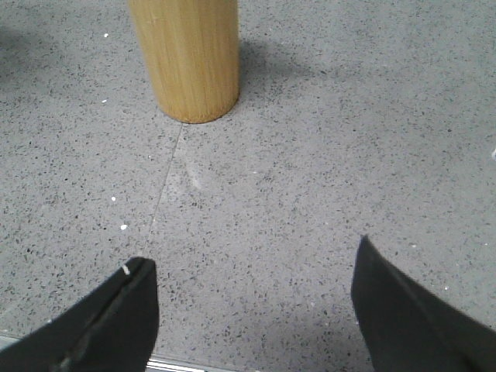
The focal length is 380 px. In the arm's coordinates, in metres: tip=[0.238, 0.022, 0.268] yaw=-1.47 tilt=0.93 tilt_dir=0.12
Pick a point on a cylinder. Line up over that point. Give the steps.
Cylinder: at (187, 36)
Where the gripper would land: (262, 357)
Error right in the image ≈ -0.044 m
Error up in the image ≈ 0.189 m
Image right, in the arm's axes = (cos(yaw), sin(yaw)) = (cos(-1.47), sin(-1.47)) = (0.101, -0.995)
Image up, in the arm's axes = (-sin(yaw), cos(yaw)) = (0.995, 0.101)
Move = error right × image right + error up × image up = -0.044 × (0.101, -0.995) + 0.189 × (0.995, 0.101) = (0.184, 0.063) m
Target = tip + move = (0.238, 0.022) + (0.184, 0.063) = (0.422, 0.085) m
Length of the move = √(0.184² + 0.063²) = 0.194 m
Lined up already (within 0.02 m)? 0.194 ≥ 0.02, so no
